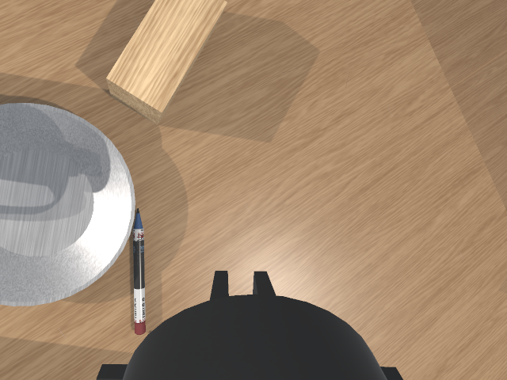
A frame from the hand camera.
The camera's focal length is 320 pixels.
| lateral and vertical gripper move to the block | Left by 2.0 in; up by 4.0 in |
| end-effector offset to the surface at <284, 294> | Right by 2.1 in; down by 4.5 in; forward by 5.7 in |
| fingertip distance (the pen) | 6.1 in |
